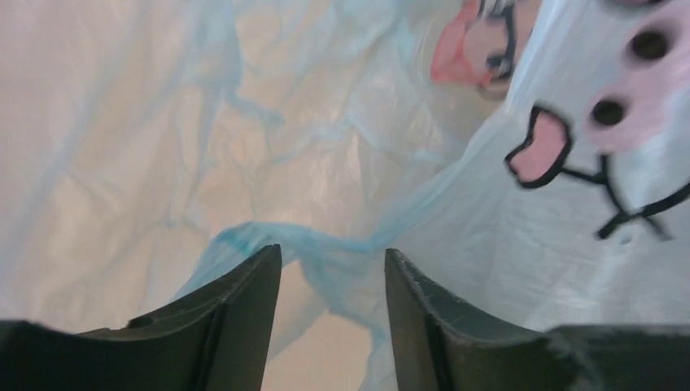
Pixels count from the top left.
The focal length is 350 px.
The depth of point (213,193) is 250 mm.
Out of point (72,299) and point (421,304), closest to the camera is point (421,304).
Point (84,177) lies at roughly 266 mm from the camera.
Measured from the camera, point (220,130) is 240 mm away.
